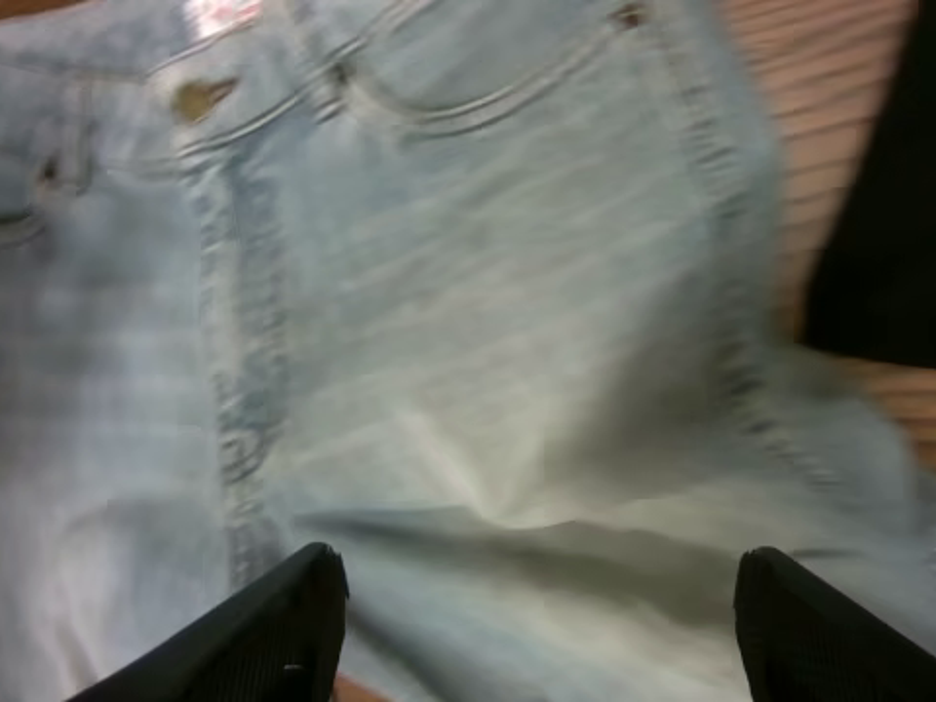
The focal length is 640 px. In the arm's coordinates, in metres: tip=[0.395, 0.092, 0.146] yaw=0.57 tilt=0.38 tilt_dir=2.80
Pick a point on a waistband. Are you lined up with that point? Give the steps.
Waistband: pixel (78, 84)
Going straight down, the gripper lands at: (635, 389)
Gap right in the picture ≈ -0.261 m
Gap up in the picture ≈ 0.130 m
Picture right, in the arm's axes = (cos(yaw), sin(yaw)) = (cos(0.57), sin(0.57)) = (0.842, 0.540)
Picture up, in the arm's axes = (-sin(yaw), cos(yaw)) = (-0.540, 0.842)
Move = gap right · picture right + gap up · picture up = -0.261 · (0.842, 0.540) + 0.130 · (-0.540, 0.842) = (-0.290, -0.031) m
Goal = tip + move = (0.395, 0.092) + (-0.290, -0.031) = (0.105, 0.061) m
Length of the move = √((-0.290)² + (-0.031)²) = 0.292 m
Lined up (within 0.02 m)? 0.292 ≥ 0.02, so no
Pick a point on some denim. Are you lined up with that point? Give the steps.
Denim: pixel (346, 305)
Going straight down, the gripper lands at: (635, 389)
Gap right in the picture ≈ -0.124 m
Gap up in the picture ≈ 0.029 m
Picture right, in the arm's axes = (cos(yaw), sin(yaw)) = (cos(0.57), sin(0.57)) = (0.842, 0.540)
Picture up, in the arm's axes = (-sin(yaw), cos(yaw)) = (-0.540, 0.842)
Move = gap right · picture right + gap up · picture up = -0.124 · (0.842, 0.540) + 0.029 · (-0.540, 0.842) = (-0.120, -0.043) m
Goal = tip + move = (0.395, 0.092) + (-0.120, -0.043) = (0.275, 0.049) m
Length of the move = √((-0.120)² + (-0.043)²) = 0.127 m
Lined up (within 0.02 m)? 0.127 ≥ 0.02, so no
